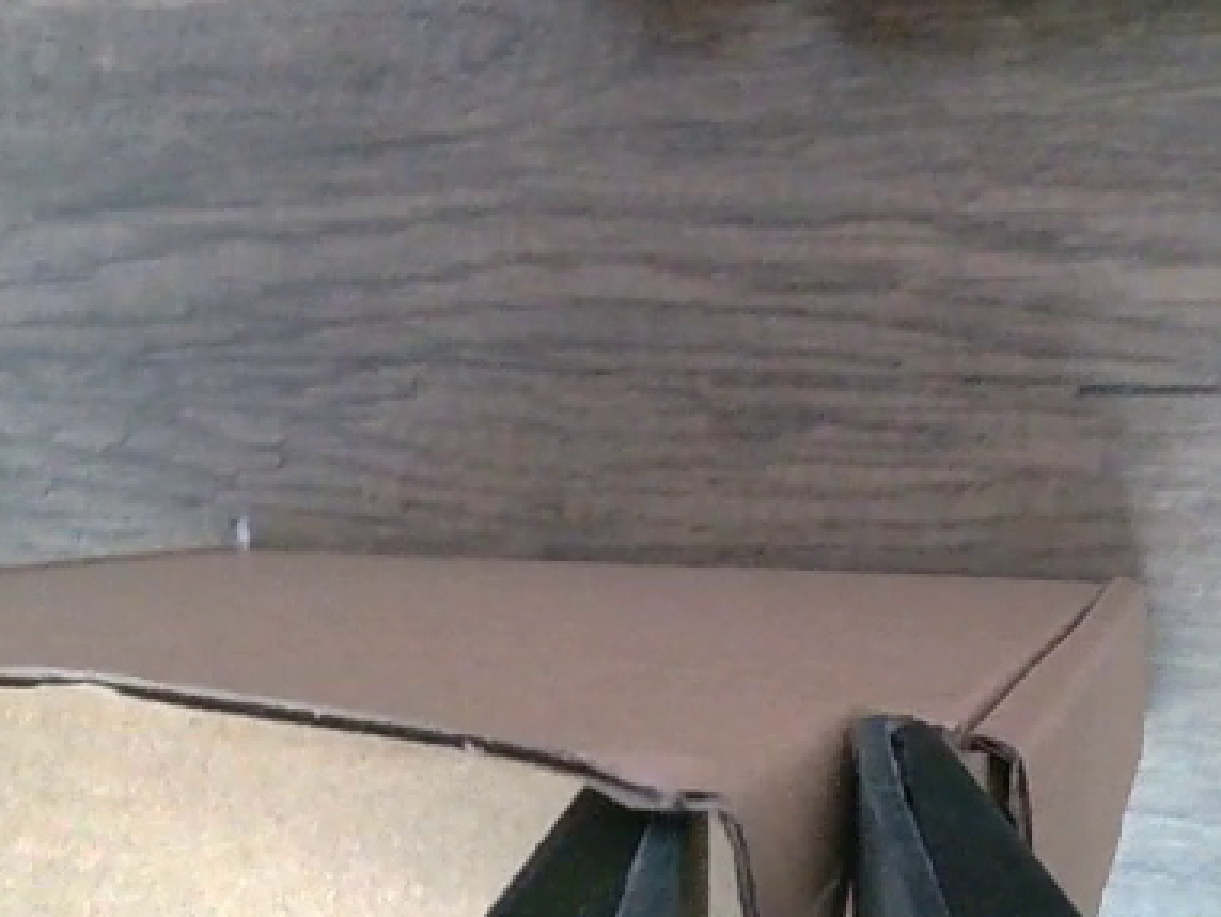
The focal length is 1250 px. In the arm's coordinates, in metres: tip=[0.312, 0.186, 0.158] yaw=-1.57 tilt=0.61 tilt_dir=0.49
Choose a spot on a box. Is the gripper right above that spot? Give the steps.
Box: pixel (238, 783)
Where the gripper would land: (777, 800)
Offset right in the image ≈ -0.055 m
Offset up in the image ≈ -0.005 m
Image right, in the arm's axes = (cos(yaw), sin(yaw)) = (cos(-1.57), sin(-1.57)) = (0.001, -1.000)
Image up, in the arm's axes = (-sin(yaw), cos(yaw)) = (1.000, 0.001)
Move = offset right × image right + offset up × image up = -0.055 × (0.001, -1.000) + (-0.005) × (1.000, 0.001) = (-0.005, 0.055) m
Goal = tip + move = (0.312, 0.186) + (-0.005, 0.055) = (0.307, 0.241) m
Length of the move = √((-0.005)² + 0.055²) = 0.055 m
Lined up (within 0.02 m)? 0.055 ≥ 0.02, so no
